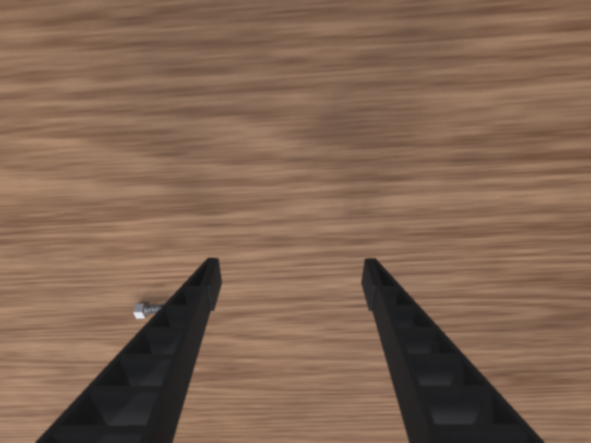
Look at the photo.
Which way, and how far, should the hand shift sideways to be centered on the point at x=113, y=25 (centimeters)? No need to be exact. Tell me briefly.
Answer:
Approximately 7 centimeters to the left.
How far must I push the gripper forward so the fingertips line up with the bolt (centimeters)? No need to be exact. Tell me briefly.
Answer:
Still 2 centimeters.
Please state the horizontal and vertical adjustment that aligns the gripper's axis with the bolt. Answer in centimeters. No need to be exact. Tell me briefly.
Answer:
Correction is 9 centimeters to the left and 5 centimeters down.
What's the approach-axis offset to the point at x=79, y=256 from the fingertips (centimeters)? No need to be exact. Tell me briefly.
Answer:
Around 3 centimeters forward.
Please tell me how far I should go up or down in the gripper's own frame to center on the point at x=52, y=0. Answer in centimeters. No need to be exact. Tell me briefly.
Answer:
Moving 11 centimeters up aligns it.
To get my fingers lined up with the point at x=52, y=0, which way and how far do I move sideways (centimeters)? No need to be exact. Tell me briefly.
Answer:
That's 9 centimeters to the left.
Q: lateral offset of the point at x=79, y=256 from the end effector's fingertips. Answer in centimeters. No need to be exact. Tell me briefly.
Answer:
It comes to 12 centimeters to the left.
